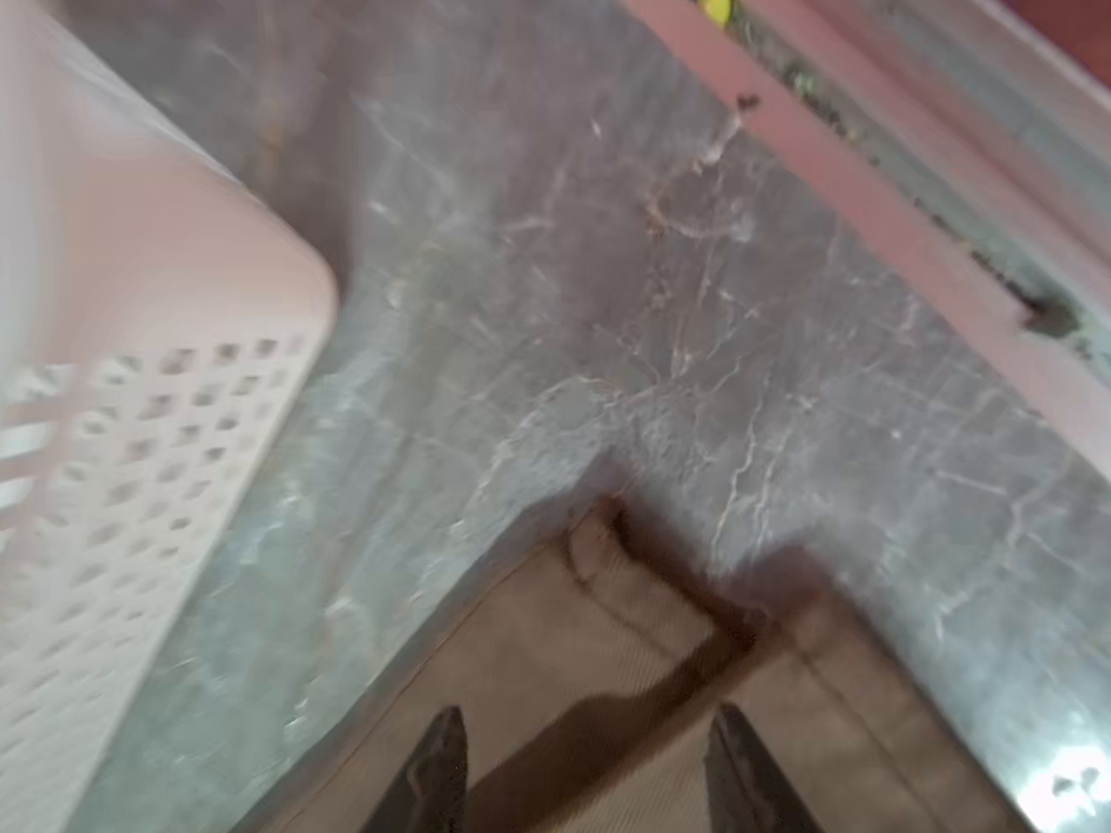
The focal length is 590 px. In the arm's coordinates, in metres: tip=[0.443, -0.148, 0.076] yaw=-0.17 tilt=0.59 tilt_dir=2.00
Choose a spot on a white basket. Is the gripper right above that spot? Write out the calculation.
White basket: at (34, 474)
Spot straight below the gripper: (653, 624)
Error right in the picture ~ -0.086 m
Error up in the picture ~ 0.040 m
Picture right, in the arm's axes = (cos(yaw), sin(yaw)) = (cos(-0.17), sin(-0.17)) = (0.986, -0.169)
Picture up, in the arm's axes = (-sin(yaw), cos(yaw)) = (0.169, 0.986)
Move = error right * picture right + error up * picture up = -0.086 * (0.986, -0.169) + 0.040 * (0.169, 0.986) = (-0.078, 0.054) m
Goal = tip + move = (0.443, -0.148) + (-0.078, 0.054) = (0.365, -0.094) m
Length of the move = sqrt((-0.078)**2 + 0.054**2) = 0.095 m
Lined up (within 0.02 m)? 0.095 >= 0.02, so no
